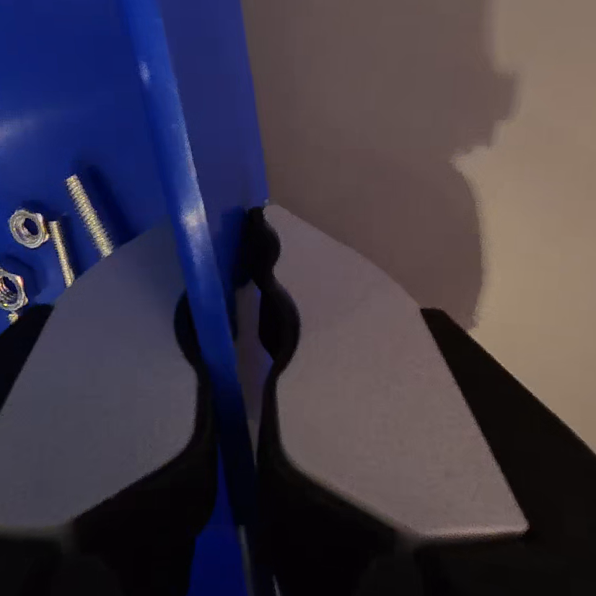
Compute the depth of the spot at pixel (119, 202) in camera coordinates.
A) 325 mm B) 182 mm C) 581 mm D) 102 mm
B)
depth of the spot at pixel (40, 462)
A) 68 mm B) 109 mm C) 42 mm D) 26 mm
A)
Compare the spot at pixel (358, 259) with the spot at pixel (37, 518): which one is closer to the camera?
A) the spot at pixel (358, 259) B) the spot at pixel (37, 518)
B)
Estimate depth: the spot at pixel (182, 457).
A) 126 mm B) 224 mm C) 400 mm D) 70 mm
D)
distance from camera to the spot at pixel (3, 484)?
A) 37 mm B) 65 mm C) 115 mm D) 21 mm
B)
Say the depth of the spot at pixel (443, 97).
A) 170 mm B) 612 mm C) 322 mm D) 1163 mm
A)
Checking: how far is the spot at pixel (119, 202) from the spot at pixel (3, 484)?
A) 67 mm B) 131 mm C) 34 mm
B)
